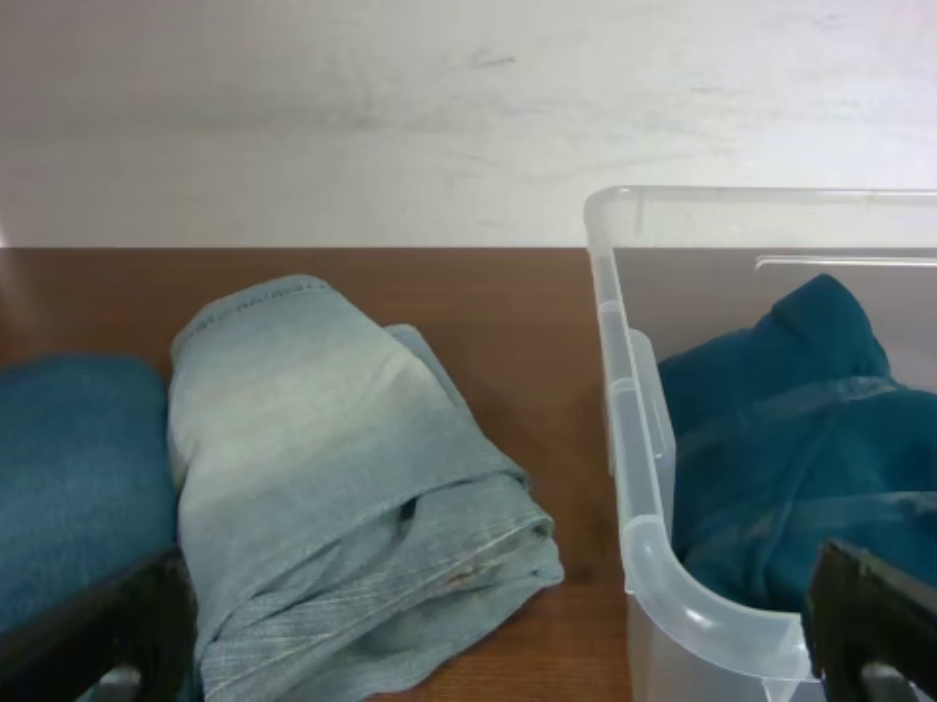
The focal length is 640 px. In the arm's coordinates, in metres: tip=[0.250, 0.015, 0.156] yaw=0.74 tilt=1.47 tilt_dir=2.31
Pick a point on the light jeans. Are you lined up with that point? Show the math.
Light jeans: pixel (367, 527)
Where the gripper would land, going straight down: below the picture
Offset right in the picture ≈ -0.057 m
Offset up in the picture ≈ 0.120 m
Picture right, in the arm's axes = (cos(yaw), sin(yaw)) = (cos(0.74), sin(0.74)) = (0.738, 0.674)
Picture up, in the arm's axes = (-sin(yaw), cos(yaw)) = (-0.674, 0.738)
Move = offset right · picture right + offset up · picture up = -0.057 · (0.738, 0.674) + 0.120 · (-0.674, 0.738) = (-0.123, 0.050) m
Target = tip + move = (0.250, 0.015) + (-0.123, 0.050) = (0.127, 0.065) m
Distance to move = √((-0.123)² + 0.050²) = 0.133 m
Lined up (within 0.02 m)? 0.133 ≥ 0.02, so no
